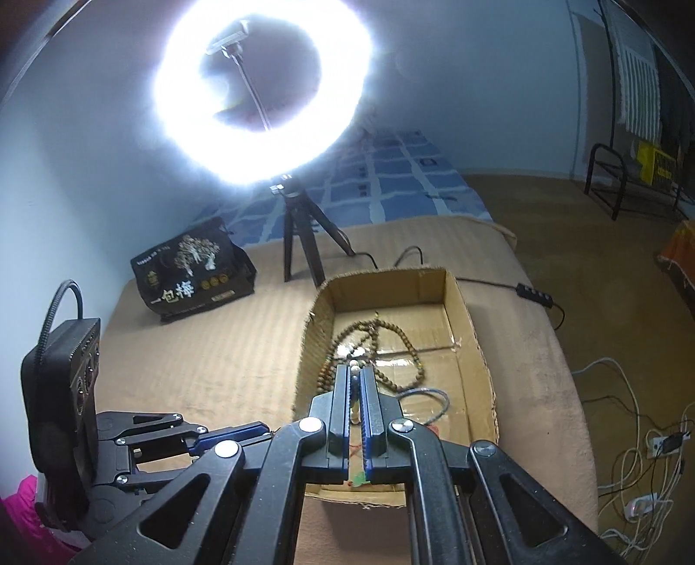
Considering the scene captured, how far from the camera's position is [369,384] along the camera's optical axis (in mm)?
106

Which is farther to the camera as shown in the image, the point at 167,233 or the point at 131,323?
the point at 167,233

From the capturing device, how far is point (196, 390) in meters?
0.342

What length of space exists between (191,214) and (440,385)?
1095 millimetres

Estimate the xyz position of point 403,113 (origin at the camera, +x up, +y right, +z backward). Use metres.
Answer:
(1.085, 0.314, -1.238)

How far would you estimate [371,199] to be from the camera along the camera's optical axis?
0.663 meters

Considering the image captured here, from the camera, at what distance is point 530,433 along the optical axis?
215 millimetres

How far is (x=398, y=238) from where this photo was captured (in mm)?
493

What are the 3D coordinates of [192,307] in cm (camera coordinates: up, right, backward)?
(-1.0, -30.4, -45.5)

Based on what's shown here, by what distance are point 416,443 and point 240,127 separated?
36.1 cm

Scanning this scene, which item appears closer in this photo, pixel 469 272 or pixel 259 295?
pixel 469 272

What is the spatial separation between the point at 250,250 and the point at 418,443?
59.3 cm

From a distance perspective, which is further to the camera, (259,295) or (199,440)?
(259,295)

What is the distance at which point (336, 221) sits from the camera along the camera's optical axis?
0.616m

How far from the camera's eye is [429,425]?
0.249 m

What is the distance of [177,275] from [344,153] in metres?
0.850

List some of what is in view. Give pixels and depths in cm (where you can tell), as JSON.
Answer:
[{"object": "tripod", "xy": [303, 233], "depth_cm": 36.2}, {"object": "black printed bag", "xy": [193, 270], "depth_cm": 42.5}, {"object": "power strip", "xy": [658, 447]}]

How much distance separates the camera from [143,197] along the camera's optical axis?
667 mm
